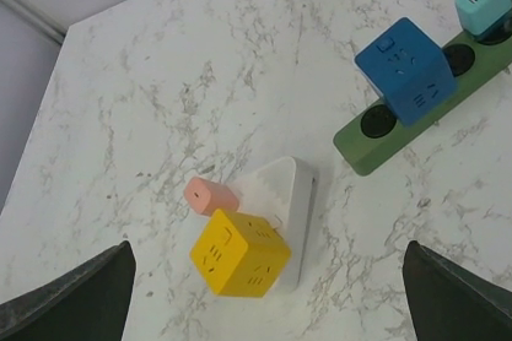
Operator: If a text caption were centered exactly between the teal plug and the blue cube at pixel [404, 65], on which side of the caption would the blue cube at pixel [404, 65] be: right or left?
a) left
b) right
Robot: a
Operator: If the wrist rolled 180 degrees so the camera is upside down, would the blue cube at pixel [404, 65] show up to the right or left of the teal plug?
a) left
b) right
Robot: b
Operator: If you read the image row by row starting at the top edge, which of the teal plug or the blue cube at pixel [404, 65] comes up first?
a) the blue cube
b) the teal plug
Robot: b
